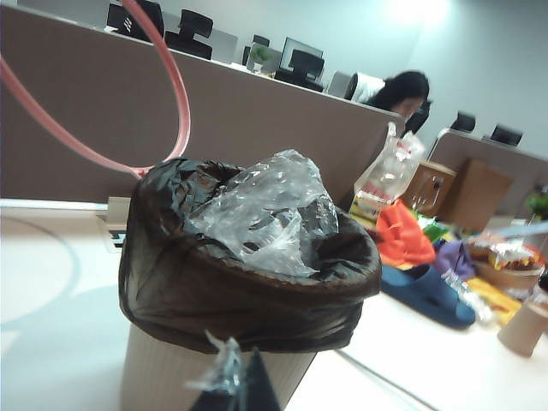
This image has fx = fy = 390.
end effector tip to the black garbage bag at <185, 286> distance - 21 cm
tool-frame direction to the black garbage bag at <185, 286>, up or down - down
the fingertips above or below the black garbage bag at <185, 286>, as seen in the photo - below
